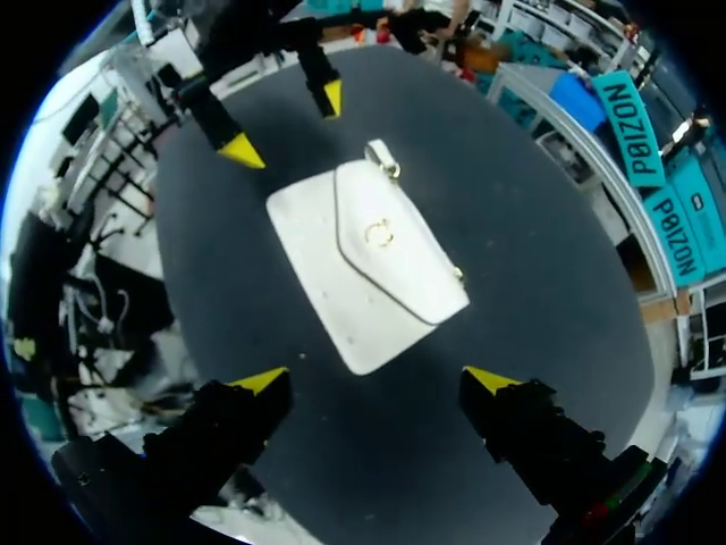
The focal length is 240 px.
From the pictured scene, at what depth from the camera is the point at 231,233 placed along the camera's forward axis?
0.907ft

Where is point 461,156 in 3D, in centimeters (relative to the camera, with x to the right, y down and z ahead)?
(13.1, -19.3, 31.5)

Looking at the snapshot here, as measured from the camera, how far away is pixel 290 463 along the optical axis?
0.21 meters

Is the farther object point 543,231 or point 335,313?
point 543,231

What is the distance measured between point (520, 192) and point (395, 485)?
434 millimetres

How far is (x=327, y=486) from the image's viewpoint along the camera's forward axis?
20.1cm

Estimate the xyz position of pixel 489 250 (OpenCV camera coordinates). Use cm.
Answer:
(14.3, -4.0, 27.7)

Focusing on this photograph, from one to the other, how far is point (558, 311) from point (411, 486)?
0.961 feet

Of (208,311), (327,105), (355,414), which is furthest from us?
(208,311)

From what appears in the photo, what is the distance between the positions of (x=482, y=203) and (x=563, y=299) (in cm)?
17.9

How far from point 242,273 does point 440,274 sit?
228 mm

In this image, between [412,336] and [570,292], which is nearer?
[412,336]

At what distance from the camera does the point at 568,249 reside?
283mm

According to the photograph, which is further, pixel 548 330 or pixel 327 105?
pixel 548 330

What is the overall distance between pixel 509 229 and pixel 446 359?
0.630 feet

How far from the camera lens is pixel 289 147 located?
31.4 cm

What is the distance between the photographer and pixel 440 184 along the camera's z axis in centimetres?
29.9

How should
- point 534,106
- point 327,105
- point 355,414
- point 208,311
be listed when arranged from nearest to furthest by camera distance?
point 327,105 < point 355,414 < point 208,311 < point 534,106

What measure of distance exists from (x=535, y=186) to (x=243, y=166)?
0.47 metres

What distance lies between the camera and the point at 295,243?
0.21m

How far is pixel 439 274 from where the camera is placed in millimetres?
213

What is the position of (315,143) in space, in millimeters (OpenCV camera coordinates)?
(-90, -211, 315)

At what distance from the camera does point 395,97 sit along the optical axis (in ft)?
1.16
